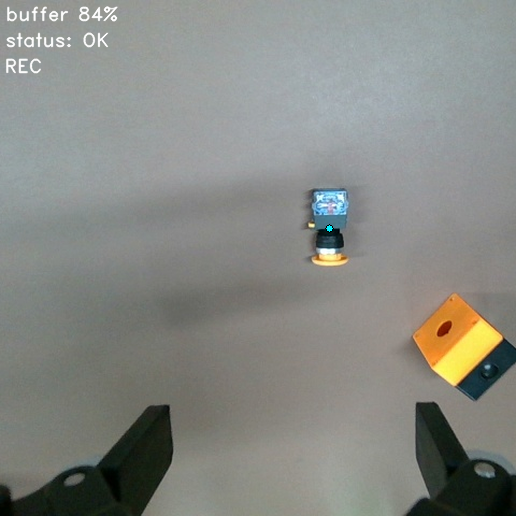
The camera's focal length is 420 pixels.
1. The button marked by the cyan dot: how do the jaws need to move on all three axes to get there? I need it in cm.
right by 2.2 centimetres / up by 6.1 centimetres / forward by 27.0 centimetres
